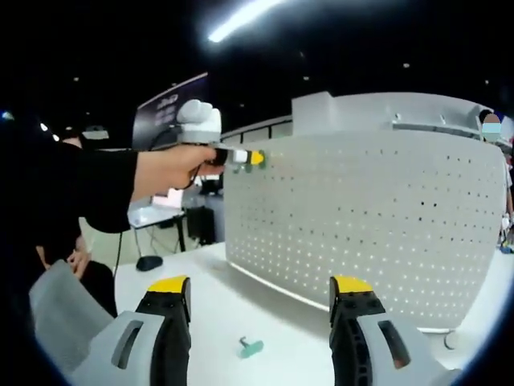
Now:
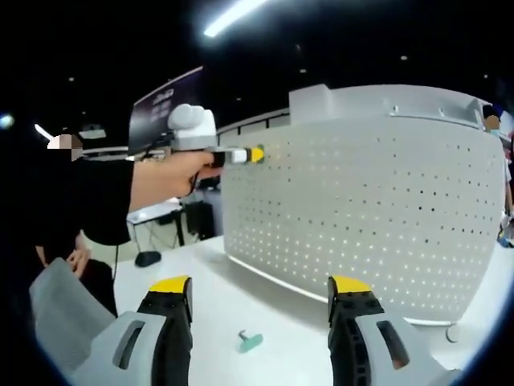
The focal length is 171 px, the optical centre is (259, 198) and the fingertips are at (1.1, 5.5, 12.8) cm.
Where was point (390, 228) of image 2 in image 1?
[390, 239]
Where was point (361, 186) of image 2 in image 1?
[362, 197]
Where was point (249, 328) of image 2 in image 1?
[250, 334]
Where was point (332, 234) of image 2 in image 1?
[333, 244]
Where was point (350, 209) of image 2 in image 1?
[351, 220]
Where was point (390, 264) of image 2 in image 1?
[390, 274]
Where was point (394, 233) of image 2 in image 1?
[394, 244]
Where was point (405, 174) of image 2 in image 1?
[405, 186]
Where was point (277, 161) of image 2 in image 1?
[280, 171]
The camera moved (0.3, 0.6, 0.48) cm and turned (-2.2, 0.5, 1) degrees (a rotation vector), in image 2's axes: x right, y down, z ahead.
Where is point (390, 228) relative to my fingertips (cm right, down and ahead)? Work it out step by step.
Same point in image 1: (390, 239)
Lens distortion: too large to triangulate
Estimated depth: about 21.4 cm
Right of the camera: about 21.4 cm
Down from the camera: about 4.9 cm
From the fingertips = (right, down, depth) - fingertips = (21.4, 4.9, 21.4) - (1.1, 5.5, 12.8) = (20.3, -0.6, 8.6) cm
Is that point where the fingertips would close? no
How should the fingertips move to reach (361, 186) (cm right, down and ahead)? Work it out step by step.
Same point in image 1: (362, 197)
Lens distortion: too large to triangulate
Estimated depth: about 24.4 cm
Right of the camera: about 16.8 cm
Down from the camera: about -1.9 cm
From the fingertips = (right, down, depth) - fingertips = (16.8, -1.9, 24.4) - (1.1, 5.5, 12.8) = (15.7, -7.4, 11.6) cm
Is that point where the fingertips would close? no
